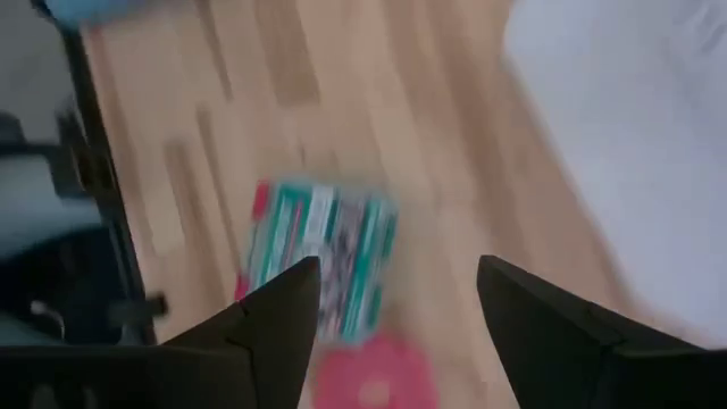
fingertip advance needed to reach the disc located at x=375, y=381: 19.9 cm
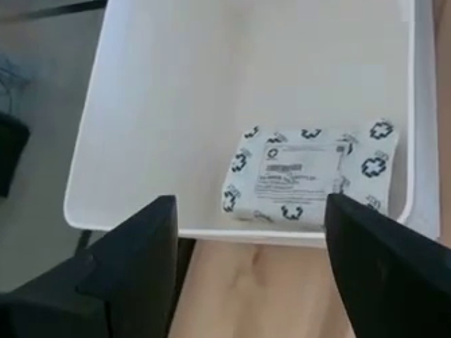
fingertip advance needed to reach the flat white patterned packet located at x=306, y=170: 32.1 cm
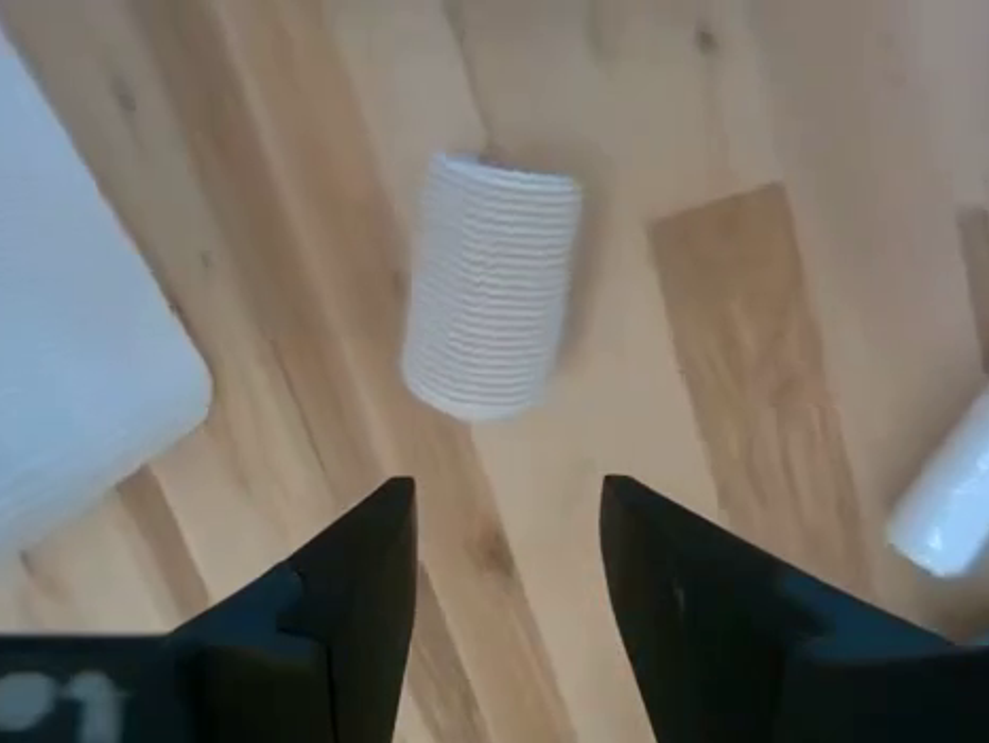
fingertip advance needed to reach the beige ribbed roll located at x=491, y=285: 11.6 cm
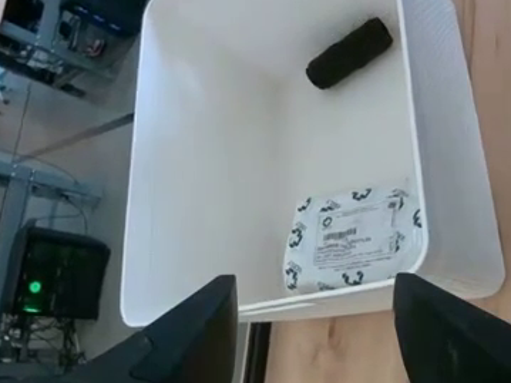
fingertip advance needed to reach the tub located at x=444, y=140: 22.3 cm
